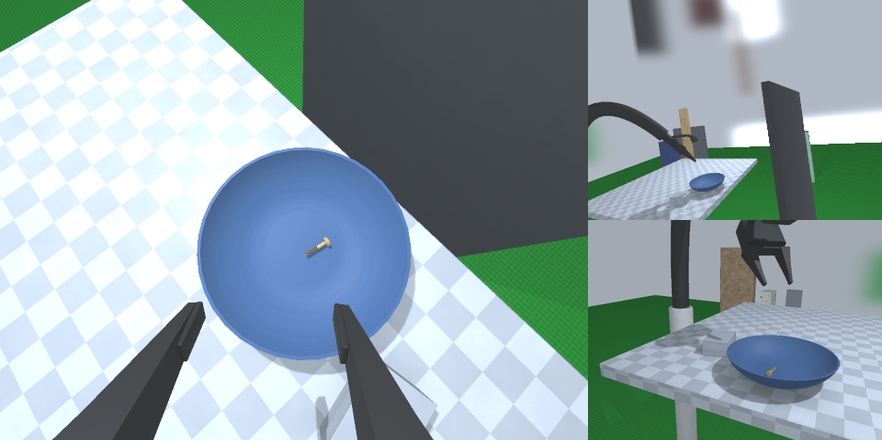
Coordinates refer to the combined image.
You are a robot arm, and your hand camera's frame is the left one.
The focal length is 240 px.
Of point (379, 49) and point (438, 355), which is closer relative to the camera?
point (438, 355)

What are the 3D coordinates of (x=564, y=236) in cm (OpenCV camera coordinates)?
(57.3, 3.4, 50.7)

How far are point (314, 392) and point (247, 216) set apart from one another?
0.591ft

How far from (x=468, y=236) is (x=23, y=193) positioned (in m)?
0.975

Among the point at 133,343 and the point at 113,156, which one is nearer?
the point at 133,343

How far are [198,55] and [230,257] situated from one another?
285 mm

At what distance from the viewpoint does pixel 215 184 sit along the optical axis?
27.7cm

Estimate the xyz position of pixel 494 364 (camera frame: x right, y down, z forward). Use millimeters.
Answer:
(187, 135, 224)

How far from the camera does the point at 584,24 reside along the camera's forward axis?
12.01 inches

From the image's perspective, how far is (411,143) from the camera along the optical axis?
0.668m

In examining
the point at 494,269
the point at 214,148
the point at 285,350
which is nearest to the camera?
the point at 285,350

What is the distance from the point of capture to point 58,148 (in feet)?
0.968

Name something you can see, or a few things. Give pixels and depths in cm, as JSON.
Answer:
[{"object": "bowl", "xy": [276, 239], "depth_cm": 25.5}, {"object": "bolt", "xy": [318, 245], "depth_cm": 24.5}]

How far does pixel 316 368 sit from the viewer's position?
22.7 cm

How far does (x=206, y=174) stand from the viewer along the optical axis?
28.1 centimetres

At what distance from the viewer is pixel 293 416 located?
0.217 meters

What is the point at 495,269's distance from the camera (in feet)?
3.451

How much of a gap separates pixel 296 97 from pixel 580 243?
4.947ft
